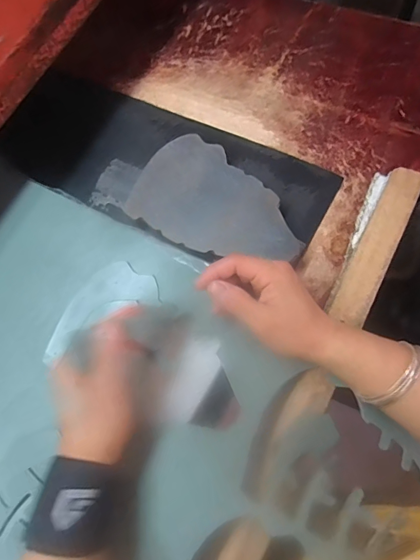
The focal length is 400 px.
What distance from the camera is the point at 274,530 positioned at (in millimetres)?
302

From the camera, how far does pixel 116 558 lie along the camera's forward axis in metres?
0.288

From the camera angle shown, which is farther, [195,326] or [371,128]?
[371,128]

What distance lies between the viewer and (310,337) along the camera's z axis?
0.310 meters

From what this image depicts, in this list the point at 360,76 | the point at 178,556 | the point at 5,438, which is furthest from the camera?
the point at 360,76

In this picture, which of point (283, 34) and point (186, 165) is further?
point (283, 34)

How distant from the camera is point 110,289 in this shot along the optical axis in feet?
1.287

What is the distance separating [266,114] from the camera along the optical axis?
493 mm

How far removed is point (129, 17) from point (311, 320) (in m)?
0.561

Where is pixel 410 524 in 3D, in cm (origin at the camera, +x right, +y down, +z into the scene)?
(18.6, 22.6, 37.5)

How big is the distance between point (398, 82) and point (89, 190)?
0.394 metres

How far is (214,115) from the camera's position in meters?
0.506

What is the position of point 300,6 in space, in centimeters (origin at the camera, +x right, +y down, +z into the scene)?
(12.6, -37.9, 55.1)

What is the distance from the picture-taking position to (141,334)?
32.5 centimetres

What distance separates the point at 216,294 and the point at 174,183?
17.5 centimetres

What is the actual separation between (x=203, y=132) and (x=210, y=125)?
1.6cm

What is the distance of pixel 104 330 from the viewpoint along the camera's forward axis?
30.0cm

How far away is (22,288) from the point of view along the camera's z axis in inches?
15.72

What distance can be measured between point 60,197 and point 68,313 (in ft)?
0.427

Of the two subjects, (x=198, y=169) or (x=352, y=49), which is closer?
(x=198, y=169)

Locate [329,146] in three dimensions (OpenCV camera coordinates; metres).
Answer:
(0.139, -0.155, 0.464)

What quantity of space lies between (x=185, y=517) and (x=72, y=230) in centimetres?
28.2

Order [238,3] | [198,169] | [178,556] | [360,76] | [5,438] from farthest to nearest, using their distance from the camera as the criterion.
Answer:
[238,3] → [360,76] → [198,169] → [5,438] → [178,556]
